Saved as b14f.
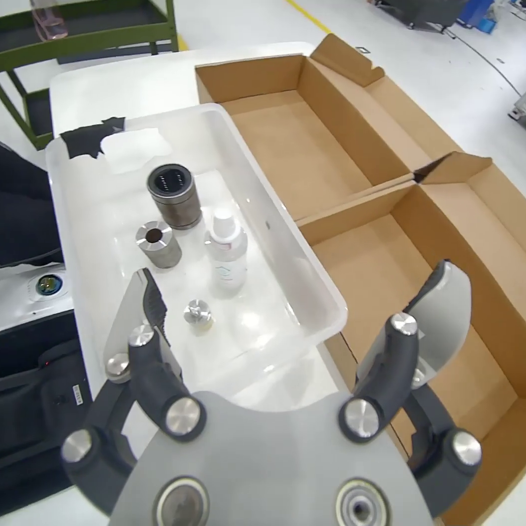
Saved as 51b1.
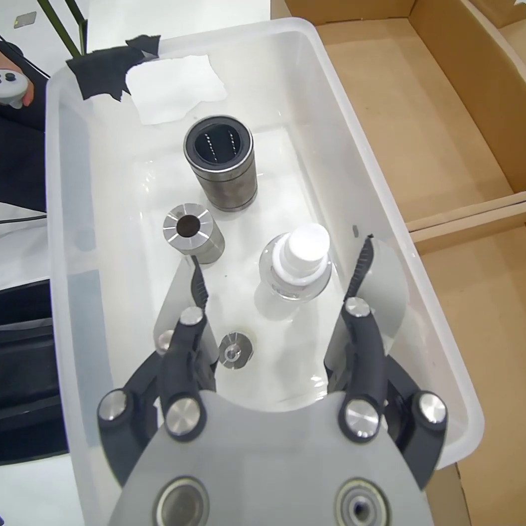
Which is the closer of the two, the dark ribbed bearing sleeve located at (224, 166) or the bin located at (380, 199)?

The bin

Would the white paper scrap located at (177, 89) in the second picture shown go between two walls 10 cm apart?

Yes

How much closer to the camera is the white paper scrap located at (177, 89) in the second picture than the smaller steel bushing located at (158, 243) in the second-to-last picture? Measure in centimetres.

6.4 cm

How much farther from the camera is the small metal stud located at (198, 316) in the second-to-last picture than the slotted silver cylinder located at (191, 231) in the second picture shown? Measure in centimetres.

5.1 cm

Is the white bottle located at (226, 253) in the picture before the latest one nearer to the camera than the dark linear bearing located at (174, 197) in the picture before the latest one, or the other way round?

The white bottle

